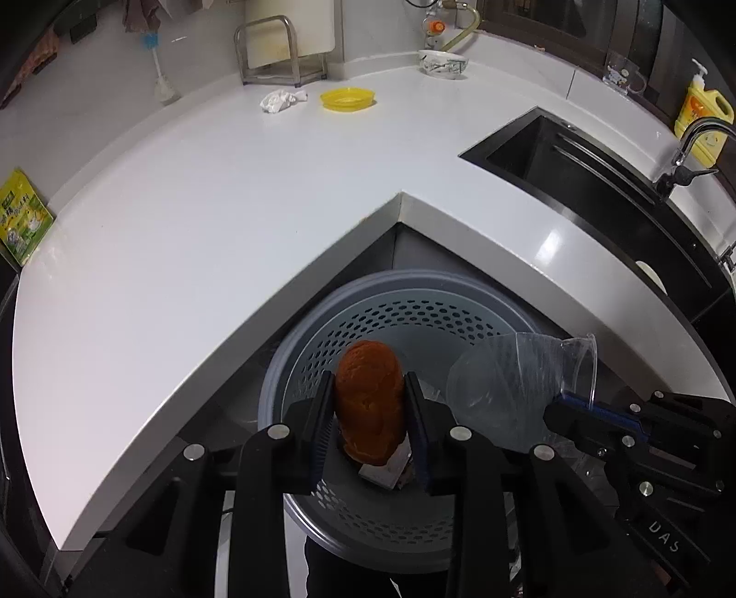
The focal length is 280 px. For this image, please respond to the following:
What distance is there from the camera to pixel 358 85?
398 mm

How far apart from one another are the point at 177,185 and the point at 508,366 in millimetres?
360

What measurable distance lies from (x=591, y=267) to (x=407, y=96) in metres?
0.380

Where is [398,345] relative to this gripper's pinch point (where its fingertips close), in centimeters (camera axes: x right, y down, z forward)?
(3.9, 1.3, 23.4)

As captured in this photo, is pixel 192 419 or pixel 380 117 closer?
pixel 192 419

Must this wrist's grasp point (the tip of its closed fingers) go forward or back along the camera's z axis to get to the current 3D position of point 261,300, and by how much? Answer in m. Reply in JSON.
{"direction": "forward", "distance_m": 0.039}

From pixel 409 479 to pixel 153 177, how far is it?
55.8 cm

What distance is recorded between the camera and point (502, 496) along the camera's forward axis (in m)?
0.051

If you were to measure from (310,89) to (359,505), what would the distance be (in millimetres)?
637

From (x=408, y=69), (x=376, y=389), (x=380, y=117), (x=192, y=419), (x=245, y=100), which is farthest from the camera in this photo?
(x=408, y=69)

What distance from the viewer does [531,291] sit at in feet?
0.657

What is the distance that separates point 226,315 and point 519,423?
185mm

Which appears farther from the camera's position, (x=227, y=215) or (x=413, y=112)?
(x=413, y=112)

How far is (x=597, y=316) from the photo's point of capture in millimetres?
164

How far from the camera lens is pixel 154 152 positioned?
1.023 feet

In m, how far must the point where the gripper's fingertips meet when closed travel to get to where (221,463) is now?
0.078

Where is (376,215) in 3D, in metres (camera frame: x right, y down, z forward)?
(0.006, -0.074, 0.214)

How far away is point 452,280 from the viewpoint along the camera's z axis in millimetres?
250

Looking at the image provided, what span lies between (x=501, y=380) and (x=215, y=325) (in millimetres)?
174

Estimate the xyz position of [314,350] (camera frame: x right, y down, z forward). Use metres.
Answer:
(-0.049, 0.039, 0.257)

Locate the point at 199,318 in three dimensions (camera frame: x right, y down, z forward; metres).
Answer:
(-0.111, 0.007, 0.162)

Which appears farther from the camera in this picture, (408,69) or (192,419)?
(408,69)

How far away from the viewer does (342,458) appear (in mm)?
364

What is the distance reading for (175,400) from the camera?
13.9 centimetres

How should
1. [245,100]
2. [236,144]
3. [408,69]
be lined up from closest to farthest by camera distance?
[236,144]
[245,100]
[408,69]

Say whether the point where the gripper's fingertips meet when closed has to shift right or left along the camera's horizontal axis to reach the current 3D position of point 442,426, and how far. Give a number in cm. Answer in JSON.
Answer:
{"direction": "right", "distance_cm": 2.4}

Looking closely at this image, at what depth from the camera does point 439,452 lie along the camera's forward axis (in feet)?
0.241
